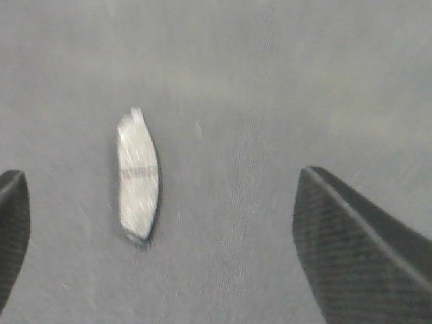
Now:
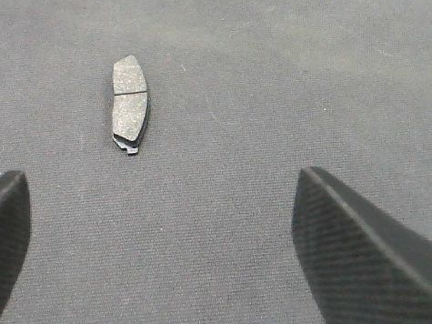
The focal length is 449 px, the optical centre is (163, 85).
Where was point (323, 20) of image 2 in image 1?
[361, 63]
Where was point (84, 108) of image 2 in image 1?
[86, 184]
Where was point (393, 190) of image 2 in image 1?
hidden
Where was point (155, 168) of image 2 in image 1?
[168, 265]
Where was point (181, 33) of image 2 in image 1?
[195, 79]
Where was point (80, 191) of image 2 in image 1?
[87, 294]
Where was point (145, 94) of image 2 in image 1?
[155, 171]
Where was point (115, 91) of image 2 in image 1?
[122, 166]
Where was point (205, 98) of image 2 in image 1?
[223, 172]
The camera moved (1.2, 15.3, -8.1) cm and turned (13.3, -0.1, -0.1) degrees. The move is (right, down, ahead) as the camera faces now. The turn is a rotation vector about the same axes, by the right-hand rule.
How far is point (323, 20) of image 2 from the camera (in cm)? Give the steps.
In image 1: (361, 63)
Lens distortion: small
With the camera's turn undone = (361, 63) rotated by (-13.3, 0.1, 0.1) degrees = (365, 169)
Parallax in y = 169 - 20 = 149 px
Pixels from centre = 169 - 85 = 84 px
Depth = (focal length * move down - pixels from centre * move ahead) / parallax = (449 * 15.3 - 84 * (-8.1)) / 149 = (6869.7 - (-680.4)) / 149 = 7550.1 / 149 = 50.7 cm
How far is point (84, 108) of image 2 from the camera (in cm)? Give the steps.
In image 1: (86, 184)
Lens distortion: small
With the camera's turn undone = (86, 184) rotated by (-13.3, 0.1, 0.1) degrees = (80, 301)
Parallax in y = 301 - 108 = 193 px
Pixels from centre = 301 - 85 = 216 px
Depth = (focal length * move down - pixels from centre * move ahead) / parallax = (449 * 15.3 - 216 * (-8.1)) / 193 = (6869.7 - (-1749.6)) / 193 = 8619.3 / 193 = 44.7 cm
